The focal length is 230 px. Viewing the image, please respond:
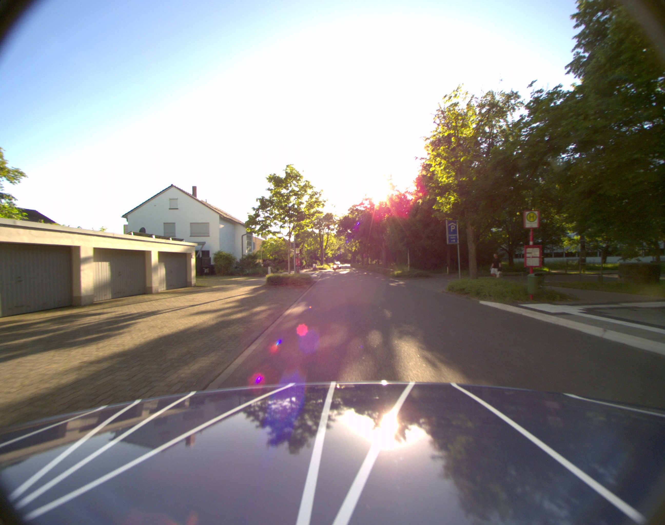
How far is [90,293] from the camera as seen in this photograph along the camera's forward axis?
7787 millimetres

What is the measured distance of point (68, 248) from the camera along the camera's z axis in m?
7.12

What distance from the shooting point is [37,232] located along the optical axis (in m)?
6.37

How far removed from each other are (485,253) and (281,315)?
3427cm

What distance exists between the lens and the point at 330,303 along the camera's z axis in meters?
9.63

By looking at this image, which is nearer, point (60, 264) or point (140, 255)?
point (60, 264)

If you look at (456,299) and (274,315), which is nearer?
(274,315)

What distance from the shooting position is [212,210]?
24.2m

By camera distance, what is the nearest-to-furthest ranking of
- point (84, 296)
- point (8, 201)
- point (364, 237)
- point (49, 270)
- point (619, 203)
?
point (49, 270), point (84, 296), point (619, 203), point (8, 201), point (364, 237)

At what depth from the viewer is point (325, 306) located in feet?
29.5

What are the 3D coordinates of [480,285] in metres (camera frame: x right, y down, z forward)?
(6.71, 0.94, 10.70)

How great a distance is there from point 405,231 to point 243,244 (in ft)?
62.2

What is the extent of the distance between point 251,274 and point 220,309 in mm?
16748

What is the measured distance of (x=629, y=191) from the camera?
7.68m

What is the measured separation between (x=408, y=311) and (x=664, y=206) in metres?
11.5

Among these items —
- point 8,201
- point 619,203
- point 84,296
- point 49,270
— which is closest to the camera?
point 49,270

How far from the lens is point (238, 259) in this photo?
28488mm

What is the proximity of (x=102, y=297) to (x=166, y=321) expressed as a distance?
13.7 feet

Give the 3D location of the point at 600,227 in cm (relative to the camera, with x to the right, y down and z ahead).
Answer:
(1292, -183, 1131)

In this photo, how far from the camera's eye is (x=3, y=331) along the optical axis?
5369 millimetres

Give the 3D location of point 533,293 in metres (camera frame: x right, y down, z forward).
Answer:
(6.55, 0.94, 7.65)

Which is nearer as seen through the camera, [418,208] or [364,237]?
[418,208]

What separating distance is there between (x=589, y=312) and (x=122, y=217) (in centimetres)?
3440
